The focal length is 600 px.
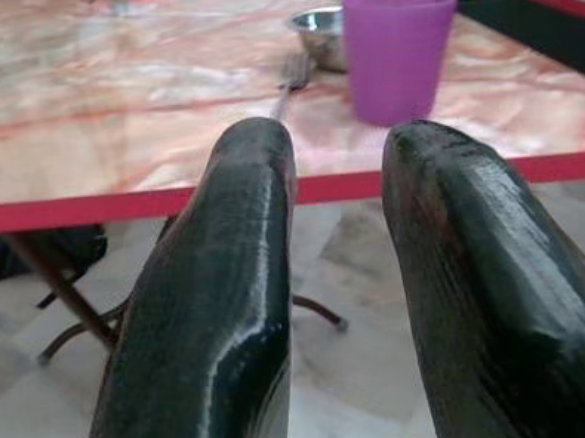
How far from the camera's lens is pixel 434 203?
0.08 meters

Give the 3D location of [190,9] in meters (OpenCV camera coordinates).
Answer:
(-0.147, -0.301, 0.819)

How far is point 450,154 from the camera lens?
7.9 centimetres

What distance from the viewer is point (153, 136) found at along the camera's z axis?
40.6 cm

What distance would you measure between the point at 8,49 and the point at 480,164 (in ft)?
2.36

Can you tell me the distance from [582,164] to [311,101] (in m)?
0.19

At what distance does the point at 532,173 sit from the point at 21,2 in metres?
0.94

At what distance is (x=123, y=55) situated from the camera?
0.61 meters

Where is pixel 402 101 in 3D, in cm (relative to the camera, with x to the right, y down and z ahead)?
(7.3, -8.0, 40.0)

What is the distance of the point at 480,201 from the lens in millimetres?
70

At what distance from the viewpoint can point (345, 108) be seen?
43.8 centimetres

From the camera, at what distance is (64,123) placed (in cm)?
43.8

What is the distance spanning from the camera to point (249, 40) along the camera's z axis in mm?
630

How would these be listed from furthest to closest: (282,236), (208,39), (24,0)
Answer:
(24,0), (208,39), (282,236)

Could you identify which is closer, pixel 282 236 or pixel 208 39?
pixel 282 236

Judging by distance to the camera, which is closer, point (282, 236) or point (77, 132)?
point (282, 236)

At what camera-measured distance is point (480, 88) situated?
460 mm

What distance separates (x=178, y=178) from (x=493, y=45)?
367 millimetres

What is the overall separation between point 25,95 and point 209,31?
25.5cm

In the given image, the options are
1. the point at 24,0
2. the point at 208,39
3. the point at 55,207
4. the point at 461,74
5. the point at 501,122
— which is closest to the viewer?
the point at 55,207

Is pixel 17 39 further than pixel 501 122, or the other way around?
pixel 17 39

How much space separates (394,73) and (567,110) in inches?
4.96

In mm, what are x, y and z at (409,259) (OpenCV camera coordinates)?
(17, 6, 90)
